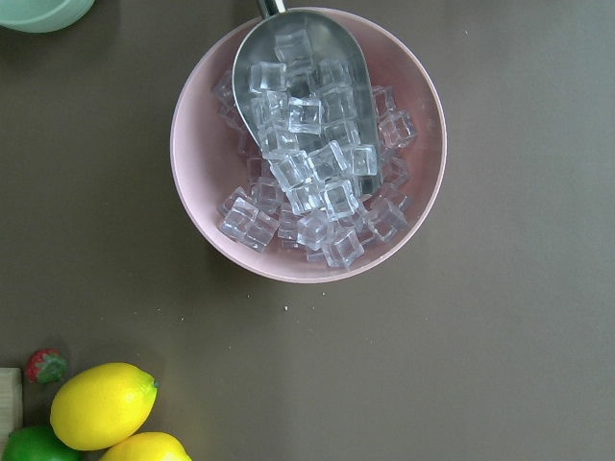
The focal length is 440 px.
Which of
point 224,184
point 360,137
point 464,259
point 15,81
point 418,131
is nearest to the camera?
point 360,137

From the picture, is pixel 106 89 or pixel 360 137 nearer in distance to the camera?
pixel 360 137

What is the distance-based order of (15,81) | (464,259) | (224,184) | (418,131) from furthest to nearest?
(15,81) → (464,259) → (224,184) → (418,131)

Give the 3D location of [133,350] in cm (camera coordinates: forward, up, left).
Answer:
(42.0, -11.5, 16.6)

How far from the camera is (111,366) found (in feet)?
1.271

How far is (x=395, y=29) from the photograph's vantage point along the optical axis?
41.7 cm

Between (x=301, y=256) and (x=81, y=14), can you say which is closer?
(x=301, y=256)

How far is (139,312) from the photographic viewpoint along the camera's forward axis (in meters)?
0.421

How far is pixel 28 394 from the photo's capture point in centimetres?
42.4

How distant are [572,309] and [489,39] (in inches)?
10.21

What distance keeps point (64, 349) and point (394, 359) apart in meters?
0.312

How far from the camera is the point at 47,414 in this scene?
0.422m

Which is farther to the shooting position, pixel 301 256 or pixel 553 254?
pixel 553 254

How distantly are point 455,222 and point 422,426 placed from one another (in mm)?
190

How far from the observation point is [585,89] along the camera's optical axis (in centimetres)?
40.7

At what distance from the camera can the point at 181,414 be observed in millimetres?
416

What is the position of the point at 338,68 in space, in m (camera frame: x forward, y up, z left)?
(0.324, 0.117, -0.022)

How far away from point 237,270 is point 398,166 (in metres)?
0.175

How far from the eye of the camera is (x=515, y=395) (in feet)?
1.320

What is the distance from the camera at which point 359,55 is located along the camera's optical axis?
31.1 centimetres

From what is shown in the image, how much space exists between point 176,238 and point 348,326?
7.15 inches

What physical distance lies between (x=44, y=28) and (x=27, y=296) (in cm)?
24.9

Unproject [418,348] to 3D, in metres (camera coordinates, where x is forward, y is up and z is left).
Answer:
(0.408, -0.109, -0.101)
